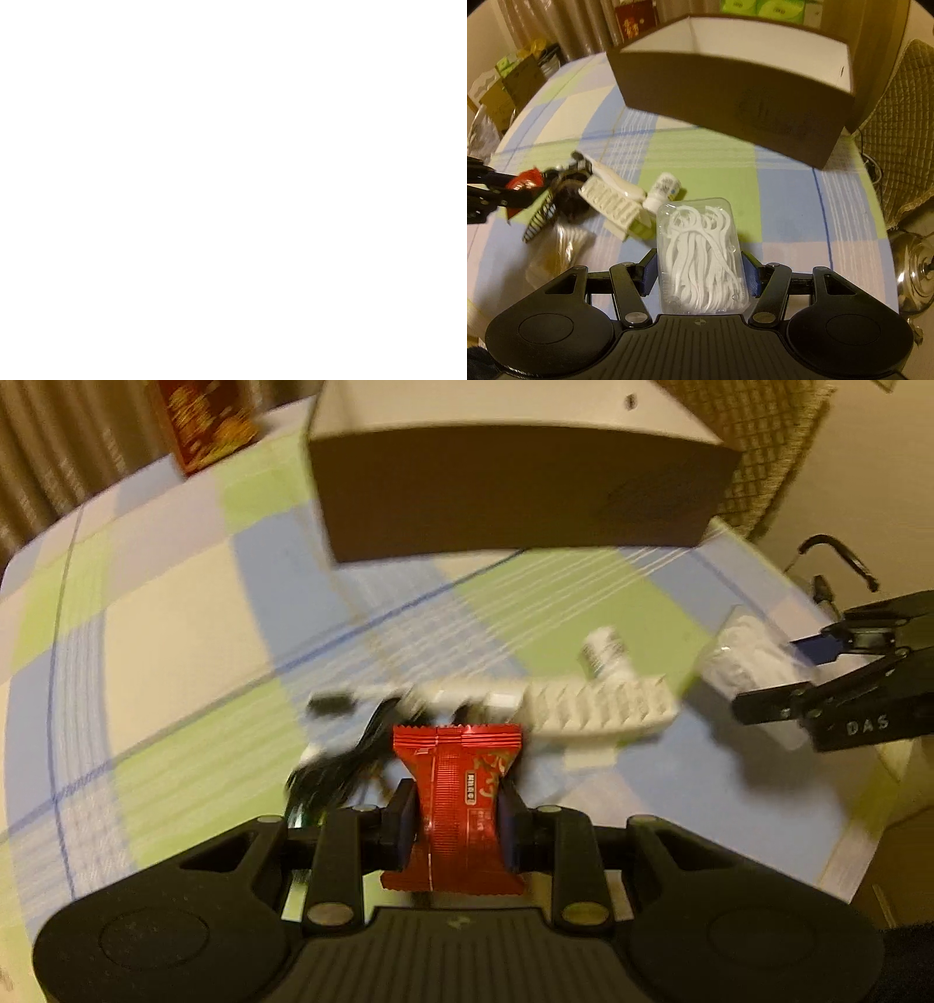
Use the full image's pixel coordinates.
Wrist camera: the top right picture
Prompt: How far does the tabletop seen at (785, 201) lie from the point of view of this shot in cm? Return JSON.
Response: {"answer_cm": 23.3}

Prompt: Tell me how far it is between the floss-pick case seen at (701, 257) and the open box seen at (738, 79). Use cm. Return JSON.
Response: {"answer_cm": 18.7}

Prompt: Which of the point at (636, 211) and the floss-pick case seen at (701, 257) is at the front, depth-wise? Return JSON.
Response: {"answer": "floss-pick case seen at (701, 257)"}

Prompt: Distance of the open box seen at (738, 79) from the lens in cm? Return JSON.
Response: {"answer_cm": 20.3}

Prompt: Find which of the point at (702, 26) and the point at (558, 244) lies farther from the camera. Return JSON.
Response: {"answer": "point at (702, 26)"}

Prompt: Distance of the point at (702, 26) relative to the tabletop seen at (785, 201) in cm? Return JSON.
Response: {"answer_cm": 41.9}

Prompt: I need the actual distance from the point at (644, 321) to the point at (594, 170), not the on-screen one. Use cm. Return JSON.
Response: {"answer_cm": 26.2}

